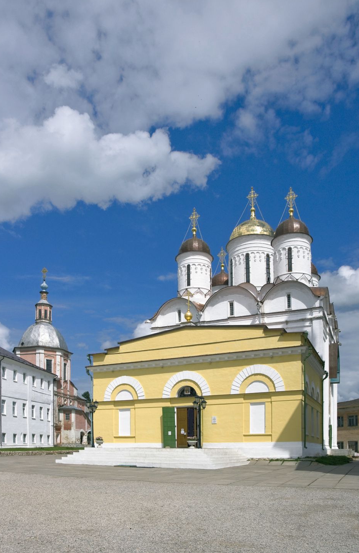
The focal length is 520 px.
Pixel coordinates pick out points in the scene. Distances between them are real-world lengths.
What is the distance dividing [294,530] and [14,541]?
3506mm

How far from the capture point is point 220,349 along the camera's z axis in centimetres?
2402

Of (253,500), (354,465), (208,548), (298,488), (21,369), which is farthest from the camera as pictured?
(21,369)

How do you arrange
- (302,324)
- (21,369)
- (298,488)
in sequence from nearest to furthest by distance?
(298,488) → (302,324) → (21,369)

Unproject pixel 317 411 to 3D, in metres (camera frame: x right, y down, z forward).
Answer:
(7.28, 7.14, 27.63)

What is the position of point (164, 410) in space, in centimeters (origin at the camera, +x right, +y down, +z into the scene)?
(-70, 634, 2475)

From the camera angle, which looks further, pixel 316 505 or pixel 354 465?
pixel 354 465

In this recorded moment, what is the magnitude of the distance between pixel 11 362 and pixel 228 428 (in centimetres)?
2329

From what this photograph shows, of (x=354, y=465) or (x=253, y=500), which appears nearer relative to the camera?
(x=253, y=500)

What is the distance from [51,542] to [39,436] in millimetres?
42066

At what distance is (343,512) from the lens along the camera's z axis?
26.9 ft

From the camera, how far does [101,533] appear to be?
6.61m

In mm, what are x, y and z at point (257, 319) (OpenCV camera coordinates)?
(5331, 2926, 35848)

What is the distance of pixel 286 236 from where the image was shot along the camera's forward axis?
127 feet

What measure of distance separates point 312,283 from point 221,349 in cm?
1766

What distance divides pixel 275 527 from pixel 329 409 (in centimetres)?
3006

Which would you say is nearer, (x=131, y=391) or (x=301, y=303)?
(x=131, y=391)

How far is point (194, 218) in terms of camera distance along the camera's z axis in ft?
148

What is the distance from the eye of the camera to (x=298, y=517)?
25.6 feet

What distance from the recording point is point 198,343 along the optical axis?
24.8 meters

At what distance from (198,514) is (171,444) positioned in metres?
16.9

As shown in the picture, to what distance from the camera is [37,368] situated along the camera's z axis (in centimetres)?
4606

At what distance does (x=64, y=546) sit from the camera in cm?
597
